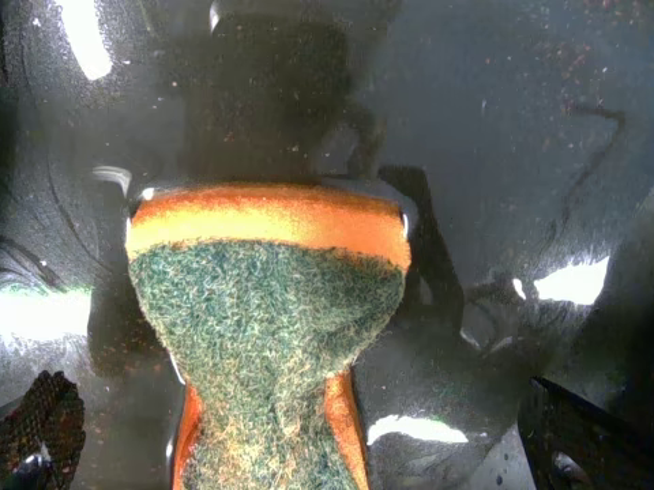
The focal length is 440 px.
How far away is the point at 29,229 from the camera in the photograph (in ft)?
0.32

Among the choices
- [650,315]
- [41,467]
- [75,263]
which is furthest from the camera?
[650,315]

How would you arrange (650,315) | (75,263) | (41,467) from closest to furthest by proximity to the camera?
(41,467) → (75,263) → (650,315)

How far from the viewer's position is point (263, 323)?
0.08 m

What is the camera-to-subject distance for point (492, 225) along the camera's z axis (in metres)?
0.11

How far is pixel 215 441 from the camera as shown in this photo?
90 millimetres

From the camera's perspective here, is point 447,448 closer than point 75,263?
No

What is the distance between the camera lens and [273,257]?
0.08 meters

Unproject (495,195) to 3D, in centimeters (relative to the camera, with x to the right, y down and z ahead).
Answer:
(4.0, -1.2, 10.9)

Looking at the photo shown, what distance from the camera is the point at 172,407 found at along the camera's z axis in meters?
0.12

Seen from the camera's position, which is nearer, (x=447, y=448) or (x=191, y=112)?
(x=191, y=112)

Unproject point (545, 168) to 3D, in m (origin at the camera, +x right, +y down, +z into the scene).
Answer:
(0.052, -0.018, 0.108)

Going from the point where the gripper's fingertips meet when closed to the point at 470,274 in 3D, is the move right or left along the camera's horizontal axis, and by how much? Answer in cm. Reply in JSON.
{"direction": "right", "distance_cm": 4.3}

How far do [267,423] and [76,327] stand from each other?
0.06 m

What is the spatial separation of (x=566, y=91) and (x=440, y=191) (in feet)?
0.11

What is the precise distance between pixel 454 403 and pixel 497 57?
0.09 m

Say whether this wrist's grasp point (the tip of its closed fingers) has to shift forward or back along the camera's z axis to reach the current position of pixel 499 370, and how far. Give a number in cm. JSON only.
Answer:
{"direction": "forward", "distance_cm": 3.3}

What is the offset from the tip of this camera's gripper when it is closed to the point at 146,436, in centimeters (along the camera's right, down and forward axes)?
(-4.5, 2.0, 2.7)

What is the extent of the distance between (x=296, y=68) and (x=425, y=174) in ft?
0.12

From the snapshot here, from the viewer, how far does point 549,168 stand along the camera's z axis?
0.354ft

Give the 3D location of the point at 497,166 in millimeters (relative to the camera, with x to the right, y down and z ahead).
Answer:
(40, -18, 106)

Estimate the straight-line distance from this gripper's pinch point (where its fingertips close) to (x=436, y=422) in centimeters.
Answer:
5.7

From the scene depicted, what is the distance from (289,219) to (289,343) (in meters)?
0.02

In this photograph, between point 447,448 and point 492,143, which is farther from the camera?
point 447,448

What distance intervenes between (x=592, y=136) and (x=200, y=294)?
3.77 inches

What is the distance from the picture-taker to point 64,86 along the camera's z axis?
88 mm

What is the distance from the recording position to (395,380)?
125 millimetres
